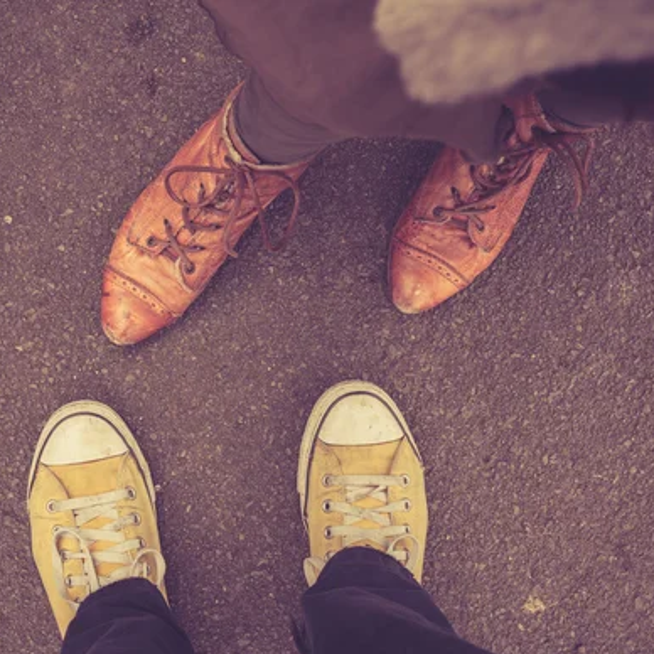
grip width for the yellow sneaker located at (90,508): 103 mm
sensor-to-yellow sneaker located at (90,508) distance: 655 mm
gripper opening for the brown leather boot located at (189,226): 87 mm
